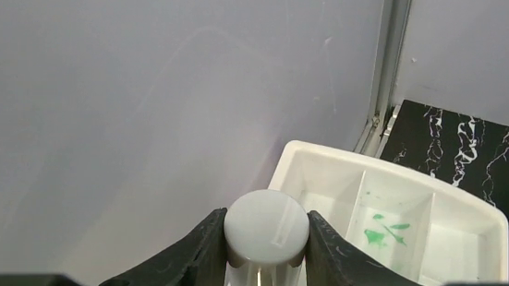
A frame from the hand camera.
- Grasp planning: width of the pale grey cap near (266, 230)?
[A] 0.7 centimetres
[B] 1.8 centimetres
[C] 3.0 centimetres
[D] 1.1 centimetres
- [C]
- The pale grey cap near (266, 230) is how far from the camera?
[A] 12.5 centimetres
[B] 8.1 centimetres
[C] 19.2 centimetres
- [A]
